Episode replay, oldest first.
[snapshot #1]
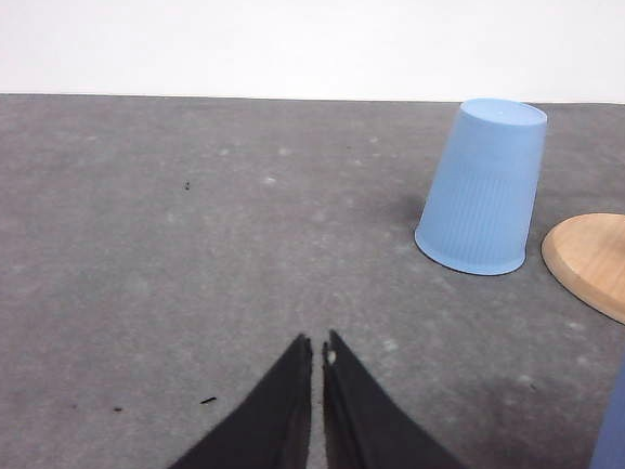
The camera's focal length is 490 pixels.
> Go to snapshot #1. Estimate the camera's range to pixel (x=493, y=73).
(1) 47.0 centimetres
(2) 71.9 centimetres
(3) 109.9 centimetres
(2)
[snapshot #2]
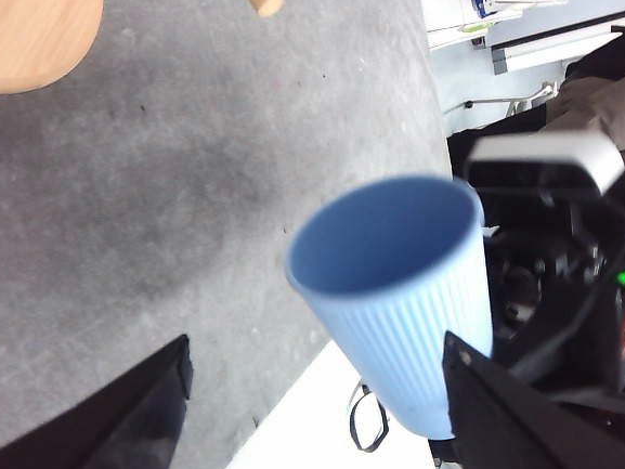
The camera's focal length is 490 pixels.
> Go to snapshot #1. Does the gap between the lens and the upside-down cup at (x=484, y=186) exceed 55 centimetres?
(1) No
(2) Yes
(1)
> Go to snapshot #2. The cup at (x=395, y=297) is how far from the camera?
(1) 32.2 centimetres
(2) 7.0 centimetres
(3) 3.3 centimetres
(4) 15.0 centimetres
(4)
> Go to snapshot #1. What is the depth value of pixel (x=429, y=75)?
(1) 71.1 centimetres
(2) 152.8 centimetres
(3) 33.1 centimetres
(1)
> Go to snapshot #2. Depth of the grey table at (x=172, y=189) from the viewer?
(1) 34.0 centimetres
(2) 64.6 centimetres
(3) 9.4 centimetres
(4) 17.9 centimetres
(1)
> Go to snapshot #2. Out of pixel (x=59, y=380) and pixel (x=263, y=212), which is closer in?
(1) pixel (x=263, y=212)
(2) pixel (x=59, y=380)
(2)
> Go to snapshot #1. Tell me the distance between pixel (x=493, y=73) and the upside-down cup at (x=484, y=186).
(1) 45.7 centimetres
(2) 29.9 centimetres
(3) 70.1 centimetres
(1)
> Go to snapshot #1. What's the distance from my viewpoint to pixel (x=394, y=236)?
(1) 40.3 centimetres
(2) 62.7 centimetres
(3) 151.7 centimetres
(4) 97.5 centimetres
(1)
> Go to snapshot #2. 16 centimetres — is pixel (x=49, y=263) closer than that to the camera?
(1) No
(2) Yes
(1)
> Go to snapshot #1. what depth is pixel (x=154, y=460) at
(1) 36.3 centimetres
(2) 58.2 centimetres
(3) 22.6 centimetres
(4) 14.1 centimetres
(3)
